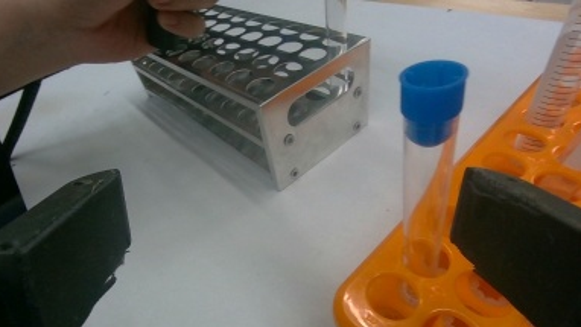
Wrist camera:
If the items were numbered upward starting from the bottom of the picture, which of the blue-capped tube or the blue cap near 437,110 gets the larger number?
the blue cap
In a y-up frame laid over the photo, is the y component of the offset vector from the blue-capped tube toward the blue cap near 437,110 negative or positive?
positive
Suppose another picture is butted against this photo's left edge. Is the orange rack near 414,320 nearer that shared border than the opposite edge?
no
